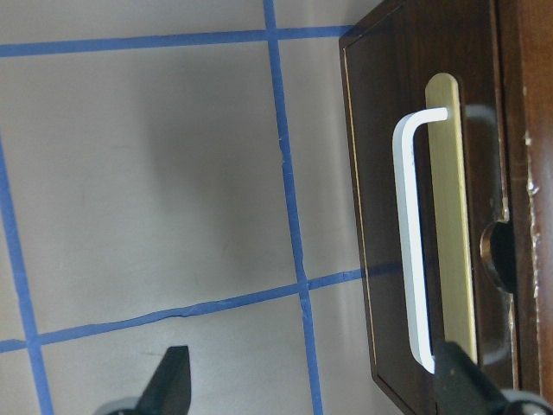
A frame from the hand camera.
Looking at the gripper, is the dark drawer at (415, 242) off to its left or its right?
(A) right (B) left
(A)
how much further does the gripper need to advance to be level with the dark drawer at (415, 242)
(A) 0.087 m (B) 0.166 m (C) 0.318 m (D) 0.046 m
(A)
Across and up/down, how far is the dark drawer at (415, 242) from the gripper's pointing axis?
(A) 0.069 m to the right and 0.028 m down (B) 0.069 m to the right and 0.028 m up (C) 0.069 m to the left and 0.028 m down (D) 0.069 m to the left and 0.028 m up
(B)
